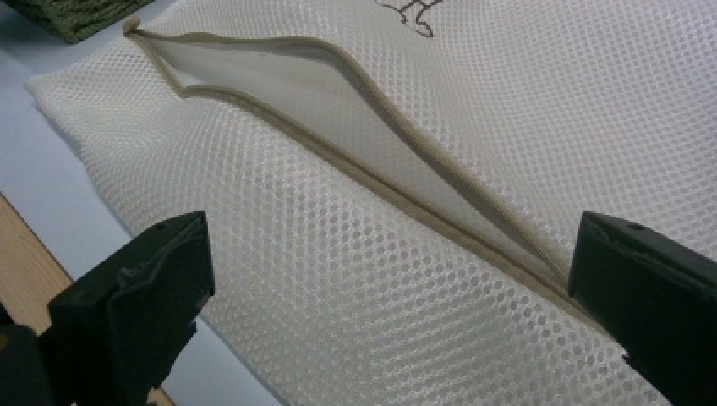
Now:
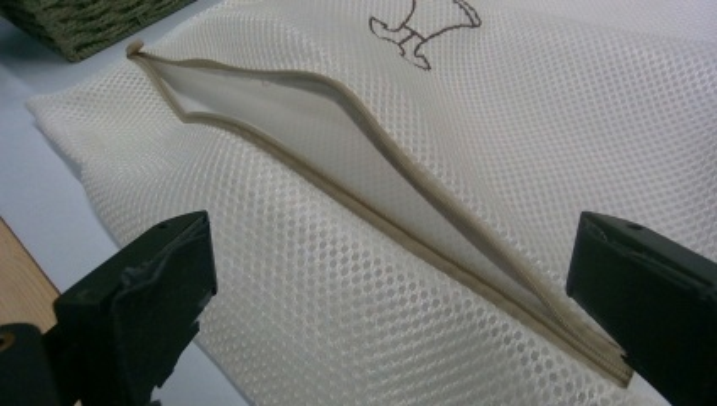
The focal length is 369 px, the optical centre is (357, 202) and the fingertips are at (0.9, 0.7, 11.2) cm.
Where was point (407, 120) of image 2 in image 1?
[408, 84]
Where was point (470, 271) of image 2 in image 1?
[475, 236]
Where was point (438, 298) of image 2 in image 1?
[442, 263]
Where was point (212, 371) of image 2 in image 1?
[213, 341]
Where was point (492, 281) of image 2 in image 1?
[498, 246]
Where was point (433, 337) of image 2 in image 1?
[437, 303]
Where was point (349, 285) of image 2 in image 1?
[350, 251]
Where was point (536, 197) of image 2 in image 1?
[543, 162]
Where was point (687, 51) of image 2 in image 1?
[704, 8]
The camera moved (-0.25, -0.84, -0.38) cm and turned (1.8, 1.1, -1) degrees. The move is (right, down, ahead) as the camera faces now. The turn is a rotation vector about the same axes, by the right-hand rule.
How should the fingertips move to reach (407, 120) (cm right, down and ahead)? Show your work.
Match in image 1: (408, 84)
Lens distortion: small
With the camera's turn undone = (408, 84) rotated by (-1.8, -1.1, 1) degrees = (402, 98)
Parallax in y = 98 - 120 = -22 px
Pixels from centre = 98 - 202 = -104 px
Depth = (focal length * move down - pixels from centre * move ahead) / parallax = (369 * (-0.84) - (-104) * (-0.38)) / (-22) = (-309.96 - 39.52) / (-22) = -349.48 / (-22) = 15.9 cm
Right of the camera = (x - centre x) * depth / focal length = (407 - 357) * 15.9 / 369 = 2.2 cm
Down from the camera = (y - centre y) * depth / focal length = (120 - 202) * 15.9 / 369 = -3.5 cm
From the fingertips = (right, down, depth) - fingertips = (2.2, -3.5, 15.9) - (0.9, 0.7, 11.2) = (1.3, -4.2, 4.7) cm
Would closing now pinch that exact spot? no
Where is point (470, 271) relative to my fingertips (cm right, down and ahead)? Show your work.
Match in image 1: (475, 236)
Lens distortion: small
With the camera's turn undone = (475, 236) rotated by (-1.8, -1.1, 1) degrees = (467, 249)
Parallax in y = 249 - 271 = -22 px
Pixels from centre = 249 - 202 = 47 px
Depth = (focal length * move down - pixels from centre * move ahead) / parallax = (369 * (-0.84) - 47 * (-0.38)) / (-22) = (-309.96 - (-17.86)) / (-22) = -292.1 / (-22) = 13.3 cm
Right of the camera = (x - centre x) * depth / focal length = (470 - 357) * 13.3 / 369 = 4.1 cm
Down from the camera = (y - centre y) * depth / focal length = (271 - 202) * 13.3 / 369 = 2.5 cm
From the fingertips = (right, down, depth) - fingertips = (4.1, 2.5, 13.3) - (0.9, 0.7, 11.2) = (3.2, 1.8, 2.1) cm
Would closing now pinch that exact spot? no
